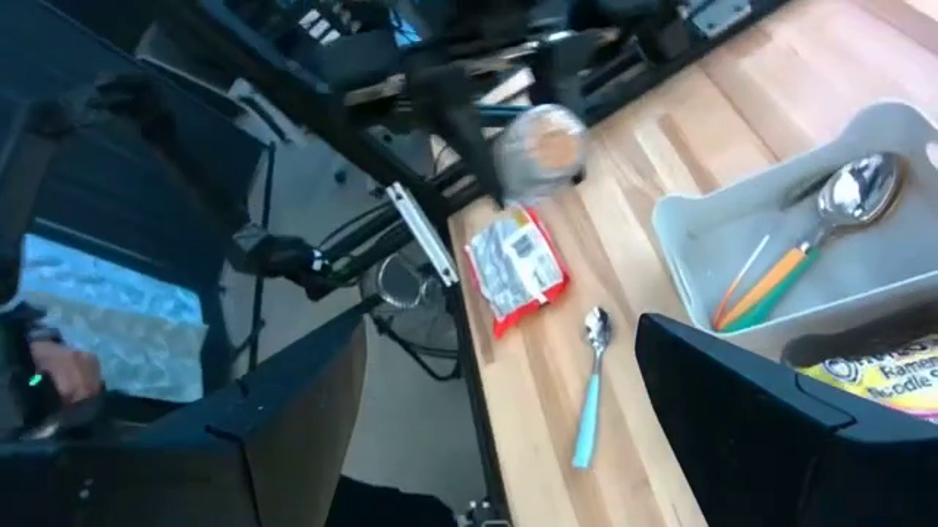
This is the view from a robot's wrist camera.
Query: In a straight line, how far is the jar at (538,145) from the fingertips?
Result: 13.3 centimetres.
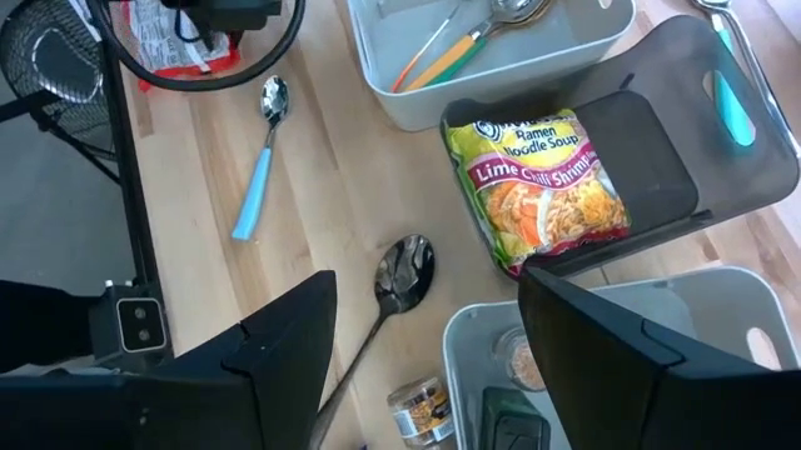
Query: In a straight line, how far is the dark spoon at (404,269) from the fingertips?
Result: 20.2 centimetres.
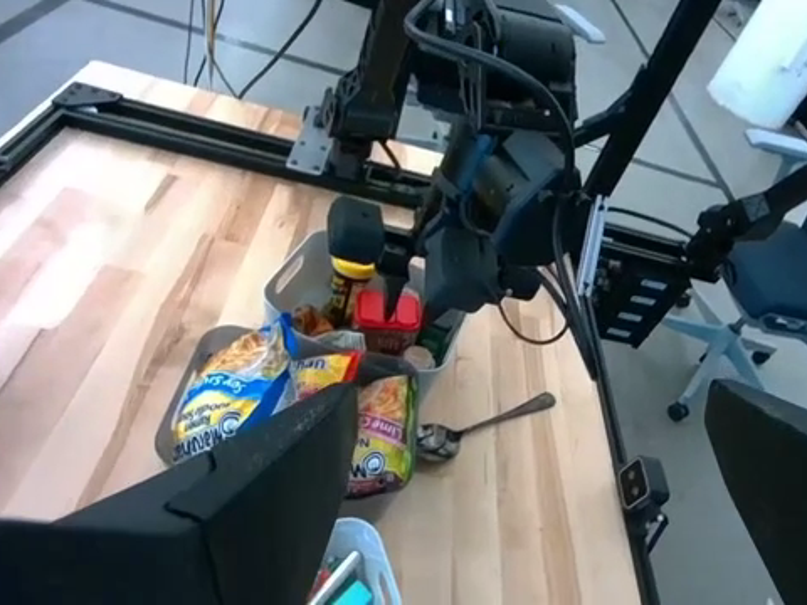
Query: In a straight line, how far is the red-lidded jar at (387,316) from the fingertips?
Result: 42.1 centimetres.
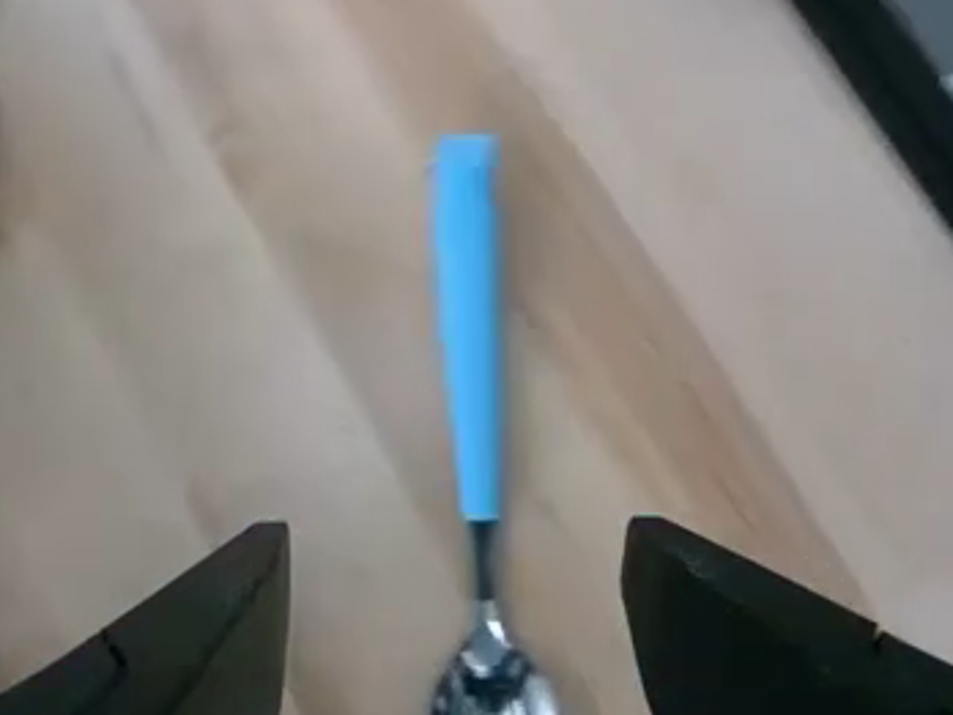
Query: In a straight line, how far is the light blue handle at (472,420) from the fingertips?
Result: 9.5 centimetres.
